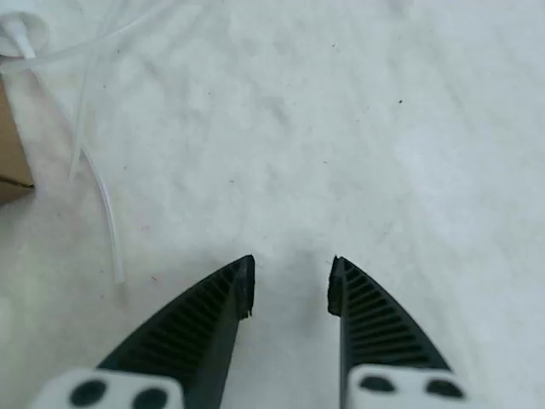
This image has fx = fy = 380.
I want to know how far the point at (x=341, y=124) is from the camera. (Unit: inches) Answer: The depth is 7.8 inches.
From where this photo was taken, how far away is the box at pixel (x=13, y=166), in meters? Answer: 0.169 meters or so.
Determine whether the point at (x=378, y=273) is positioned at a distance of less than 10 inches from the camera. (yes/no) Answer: Yes.
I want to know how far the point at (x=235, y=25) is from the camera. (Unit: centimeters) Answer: Roughly 20.1 centimeters from the viewpoint.
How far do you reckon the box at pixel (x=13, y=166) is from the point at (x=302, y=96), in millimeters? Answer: The distance is about 138 millimeters.
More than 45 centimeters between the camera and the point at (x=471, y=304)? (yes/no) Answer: No.
